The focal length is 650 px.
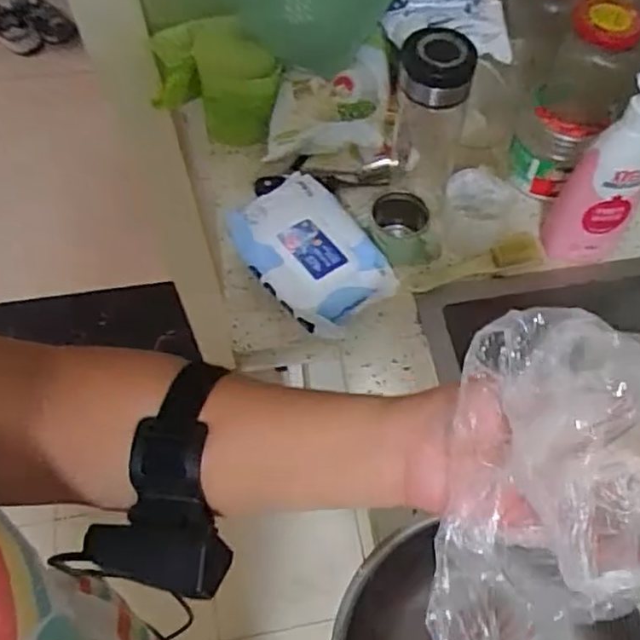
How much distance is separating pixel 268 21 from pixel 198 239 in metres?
1.676

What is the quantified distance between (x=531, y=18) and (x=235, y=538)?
1059 mm

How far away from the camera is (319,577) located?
126.5 cm

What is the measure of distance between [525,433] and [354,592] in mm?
253

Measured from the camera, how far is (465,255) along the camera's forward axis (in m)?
0.697

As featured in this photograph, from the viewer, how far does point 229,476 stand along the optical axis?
1.097 feet

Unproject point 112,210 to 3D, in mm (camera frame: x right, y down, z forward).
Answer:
(-717, -379, 2407)

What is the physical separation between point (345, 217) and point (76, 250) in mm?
2051

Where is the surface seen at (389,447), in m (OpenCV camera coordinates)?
(0.035, 0.064, 0.315)

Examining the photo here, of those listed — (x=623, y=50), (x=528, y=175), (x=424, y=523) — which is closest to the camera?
(x=424, y=523)

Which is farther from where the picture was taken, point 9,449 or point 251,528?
point 251,528

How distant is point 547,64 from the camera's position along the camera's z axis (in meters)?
0.836

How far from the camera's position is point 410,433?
313 mm

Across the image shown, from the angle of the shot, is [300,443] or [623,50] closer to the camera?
[300,443]

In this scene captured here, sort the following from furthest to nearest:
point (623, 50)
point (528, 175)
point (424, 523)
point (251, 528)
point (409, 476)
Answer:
point (251, 528) > point (528, 175) > point (623, 50) > point (424, 523) > point (409, 476)

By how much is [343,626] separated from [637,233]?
0.534 m

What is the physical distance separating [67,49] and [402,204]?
5.699 ft

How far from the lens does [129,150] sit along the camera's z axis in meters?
2.249

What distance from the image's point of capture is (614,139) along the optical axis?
0.577 m

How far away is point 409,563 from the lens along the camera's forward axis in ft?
1.597

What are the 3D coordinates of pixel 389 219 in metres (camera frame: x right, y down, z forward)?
(0.079, -0.108, 0.710)

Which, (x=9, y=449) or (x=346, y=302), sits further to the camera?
(x=346, y=302)

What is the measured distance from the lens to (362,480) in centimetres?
31.9
